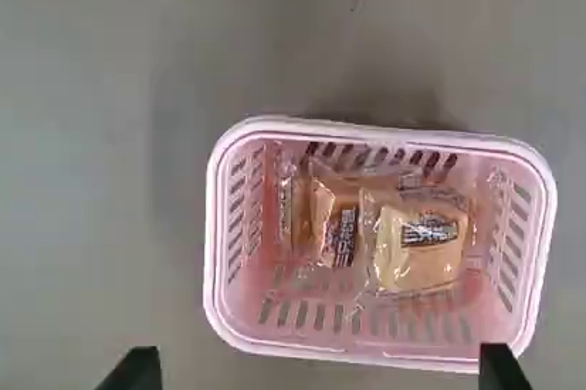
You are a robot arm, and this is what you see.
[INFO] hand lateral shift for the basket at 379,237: 0.029 m right
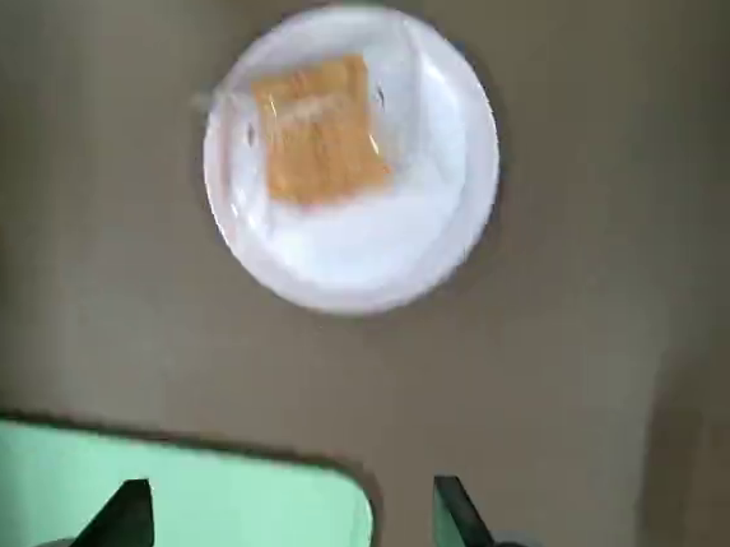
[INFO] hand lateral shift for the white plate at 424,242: 0.074 m right
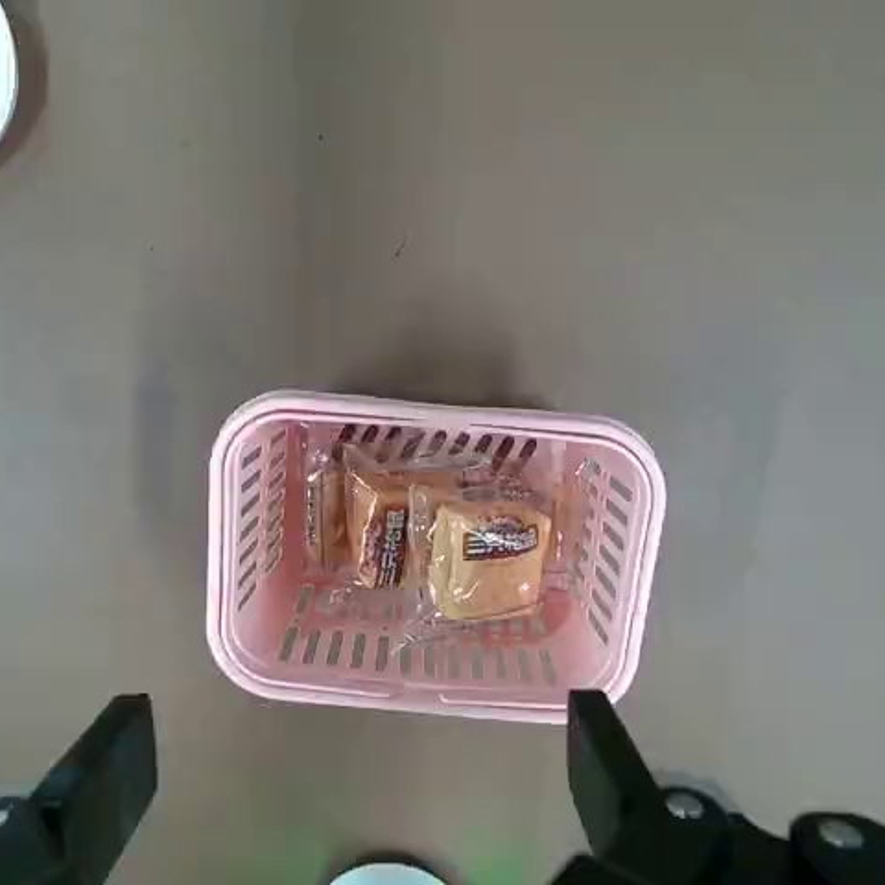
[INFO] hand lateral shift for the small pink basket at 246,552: 0.099 m left
